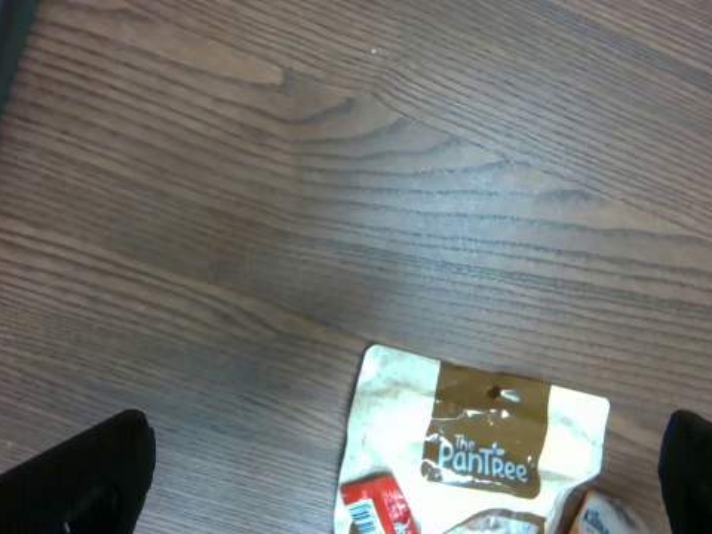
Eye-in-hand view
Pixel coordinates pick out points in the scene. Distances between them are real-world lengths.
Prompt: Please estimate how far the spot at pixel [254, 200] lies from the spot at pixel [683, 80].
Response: 258 millimeters.

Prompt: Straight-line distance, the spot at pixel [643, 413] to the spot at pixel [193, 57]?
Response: 333 millimeters.

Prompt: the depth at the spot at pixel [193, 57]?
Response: 259 millimeters.

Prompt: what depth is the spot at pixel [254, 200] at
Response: 267 millimeters.

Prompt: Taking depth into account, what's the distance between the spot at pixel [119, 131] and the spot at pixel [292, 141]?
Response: 89 millimeters.

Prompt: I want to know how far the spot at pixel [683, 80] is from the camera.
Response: 266 millimeters.

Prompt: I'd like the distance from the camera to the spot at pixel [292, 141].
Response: 265 millimeters.

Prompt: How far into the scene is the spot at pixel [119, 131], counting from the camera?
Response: 262 millimeters.

